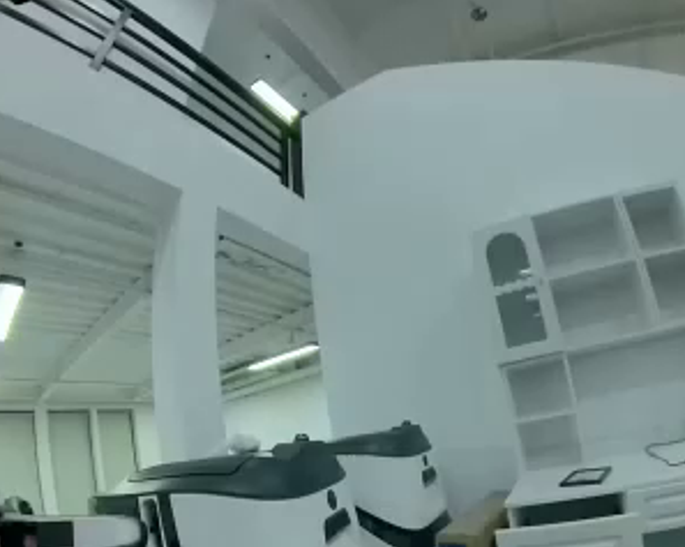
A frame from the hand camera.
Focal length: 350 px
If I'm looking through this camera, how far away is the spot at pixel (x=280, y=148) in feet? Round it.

11

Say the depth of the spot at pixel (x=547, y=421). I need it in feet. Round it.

4

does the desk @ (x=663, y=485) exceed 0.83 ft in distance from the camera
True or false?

True

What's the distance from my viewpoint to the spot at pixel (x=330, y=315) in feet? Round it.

8

